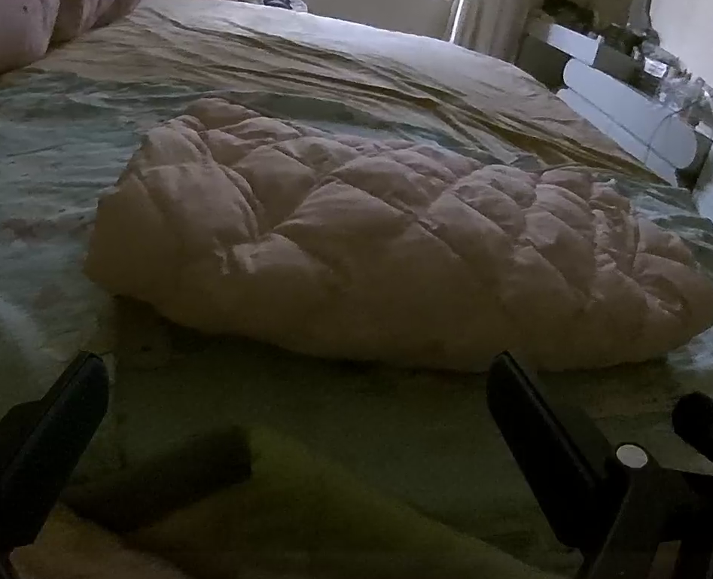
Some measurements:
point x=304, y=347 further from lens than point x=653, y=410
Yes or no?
No

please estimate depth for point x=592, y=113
Approximately 201.0 cm

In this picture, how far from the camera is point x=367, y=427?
Approximately 28.9 cm

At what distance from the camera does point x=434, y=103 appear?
Approximately 88.4 cm

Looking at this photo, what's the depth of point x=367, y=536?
Approximately 20.4 cm

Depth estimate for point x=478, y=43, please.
Approximately 257.3 cm

